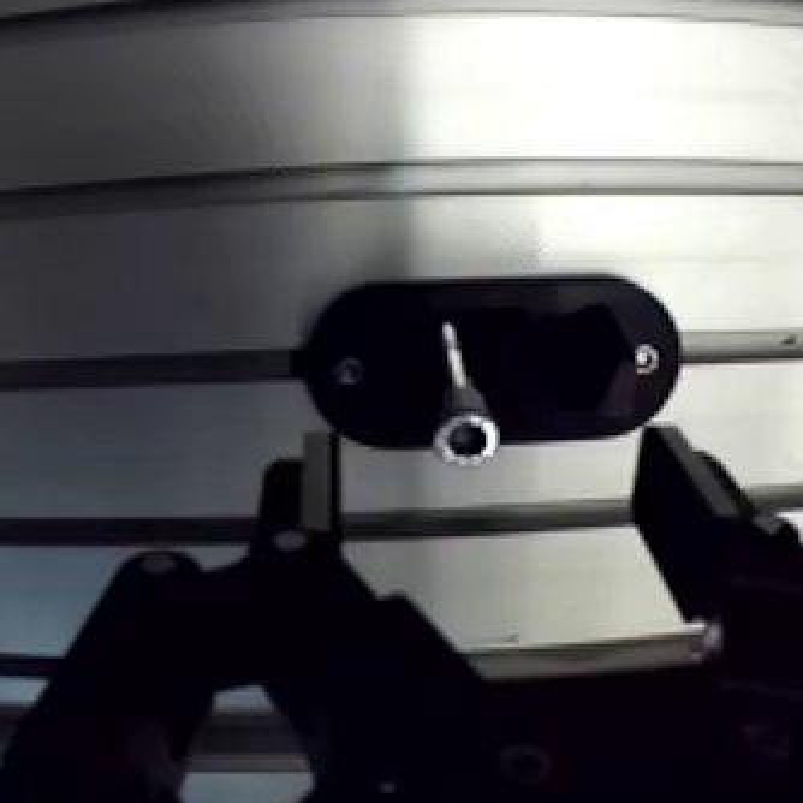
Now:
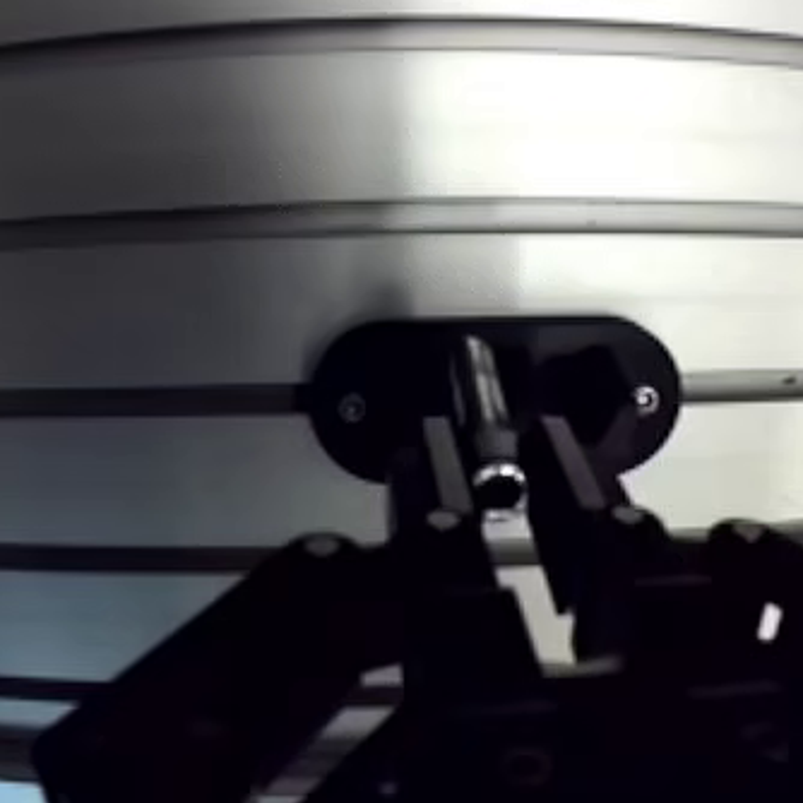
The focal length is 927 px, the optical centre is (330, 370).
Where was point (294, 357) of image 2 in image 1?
[292, 321]
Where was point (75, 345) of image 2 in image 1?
[71, 314]
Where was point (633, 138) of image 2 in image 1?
[626, 97]
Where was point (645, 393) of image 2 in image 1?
[645, 353]
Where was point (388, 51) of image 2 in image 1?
[387, 16]
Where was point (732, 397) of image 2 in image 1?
[731, 358]
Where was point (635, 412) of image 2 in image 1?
[634, 372]
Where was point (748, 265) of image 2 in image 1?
[745, 224]
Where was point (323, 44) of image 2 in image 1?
[321, 10]
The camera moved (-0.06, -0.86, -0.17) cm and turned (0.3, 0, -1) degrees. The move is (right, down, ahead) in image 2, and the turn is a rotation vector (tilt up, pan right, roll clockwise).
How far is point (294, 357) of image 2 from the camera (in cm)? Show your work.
In image 1: (292, 321)
Lens distortion: small
Corrected for the turn = (292, 321) rotated by (-0.3, 0, 1) degrees = (293, 325)
Disparity in y = 325 - 357 = -32 px
Pixels from centre = 325 - 370 = -45 px
Depth = (focal length · move down - pixels from centre · move ahead) / disparity = (927 · (-0.86) - (-45) · (-0.17)) / (-32) = (-797.22 - 7.65) / (-32) = -804.87 / (-32) = 25.2 cm
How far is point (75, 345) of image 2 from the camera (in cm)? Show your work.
In image 1: (71, 314)
Lens distortion: too large to triangulate
Depth ≈ 25.7 cm
